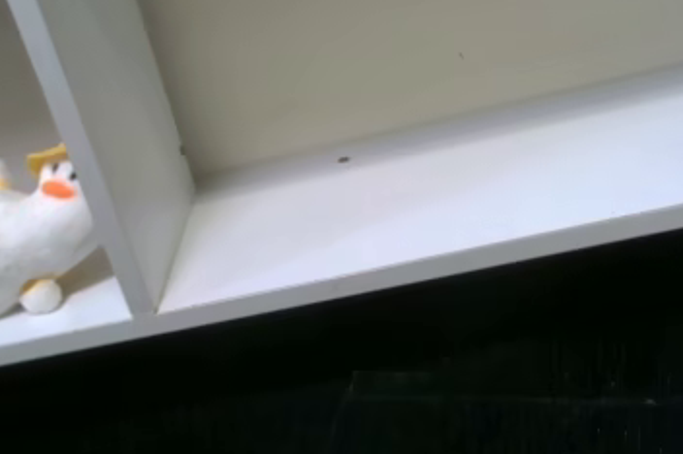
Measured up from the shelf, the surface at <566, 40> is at 3.6 cm.
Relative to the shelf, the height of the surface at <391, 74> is 4.2 cm.
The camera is 16.3 cm above the shelf.
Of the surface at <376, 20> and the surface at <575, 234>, the surface at <575, 234> is lower.
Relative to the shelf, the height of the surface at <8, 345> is 0.0 cm.
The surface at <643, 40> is 2.3 cm above the shelf.
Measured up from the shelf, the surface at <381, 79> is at 4.0 cm.
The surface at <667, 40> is 1.9 cm above the shelf.
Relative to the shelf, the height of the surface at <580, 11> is 5.3 cm.
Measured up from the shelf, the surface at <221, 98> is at 5.5 cm.
